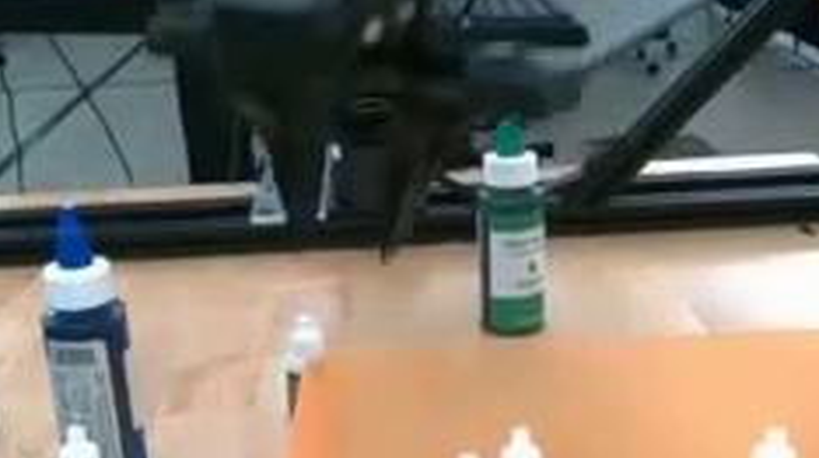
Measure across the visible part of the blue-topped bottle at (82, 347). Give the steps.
True size ≈ 3.3 cm
Edge pixels: (45, 352), (129, 341)
Size in pixels = √((129 - 45)² + (352 - 341)²) = 85 px
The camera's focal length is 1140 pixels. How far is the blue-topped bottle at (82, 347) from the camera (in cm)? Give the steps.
Depth = focal length × true size / size in pixels = 1140 × 3.3 / 85 = 44.3 cm
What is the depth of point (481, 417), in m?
0.431
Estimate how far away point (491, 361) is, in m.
0.417
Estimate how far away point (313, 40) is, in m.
0.394
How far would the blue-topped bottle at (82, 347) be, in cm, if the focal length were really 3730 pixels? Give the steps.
Depth = focal length × true size / size in pixels = 3730 × 3.3 / 85 = 144.8 cm
